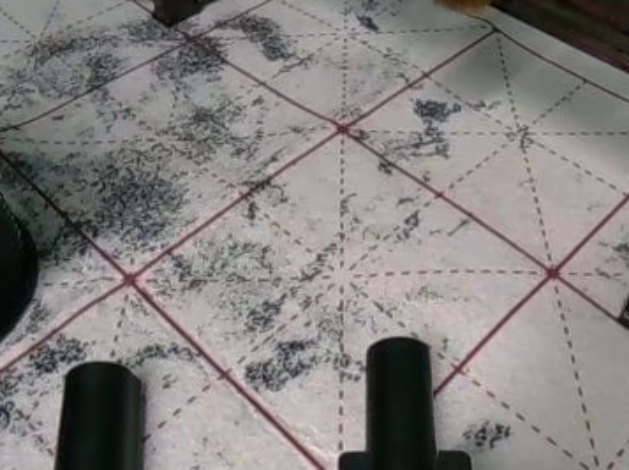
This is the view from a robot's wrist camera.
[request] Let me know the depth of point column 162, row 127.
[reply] 28.7 centimeters.
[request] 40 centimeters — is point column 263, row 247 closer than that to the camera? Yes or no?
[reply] Yes.
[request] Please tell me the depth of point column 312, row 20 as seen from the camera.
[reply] 33.3 centimeters.
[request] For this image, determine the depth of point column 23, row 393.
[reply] 21.1 centimeters.
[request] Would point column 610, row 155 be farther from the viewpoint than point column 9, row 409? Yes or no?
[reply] Yes.
